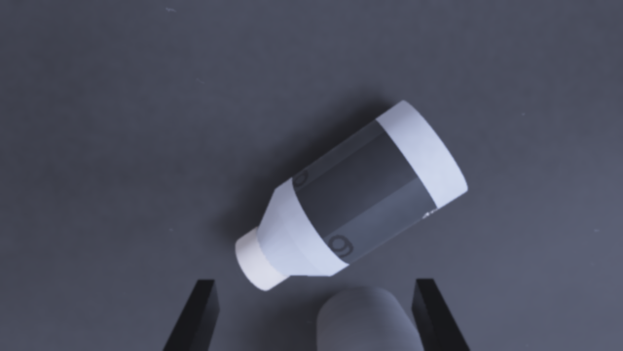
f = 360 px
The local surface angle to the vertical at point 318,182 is 24°.
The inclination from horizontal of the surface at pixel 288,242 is 43°.
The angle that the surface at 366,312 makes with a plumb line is 8°.
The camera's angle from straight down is 28°.
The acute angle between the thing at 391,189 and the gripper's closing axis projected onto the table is 35°.
